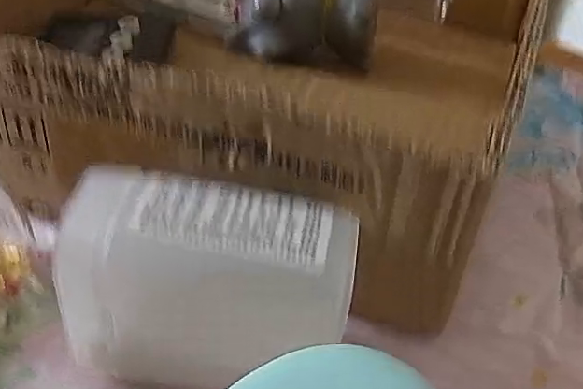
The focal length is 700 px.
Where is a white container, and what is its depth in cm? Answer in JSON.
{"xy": [184, 280], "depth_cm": 18.4}
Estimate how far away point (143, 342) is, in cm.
19.8
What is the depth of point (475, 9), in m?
0.39
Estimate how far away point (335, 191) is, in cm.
20.9
